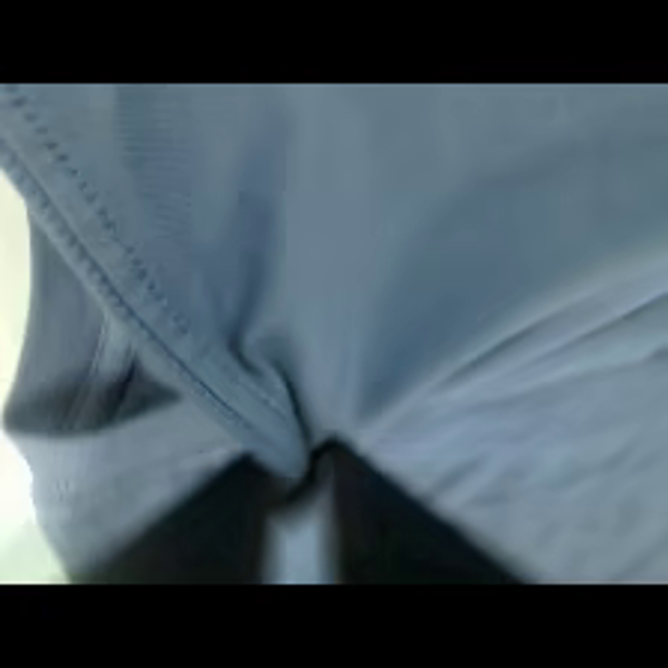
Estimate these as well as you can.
[INFO] which farther the point at (19, 305) or the point at (19, 511): The point at (19, 511).
[INFO] the point at (22, 475) range from camera: 8.6 in.
[INFO] the point at (22, 475) / the point at (19, 511) distance: 0.5 in.
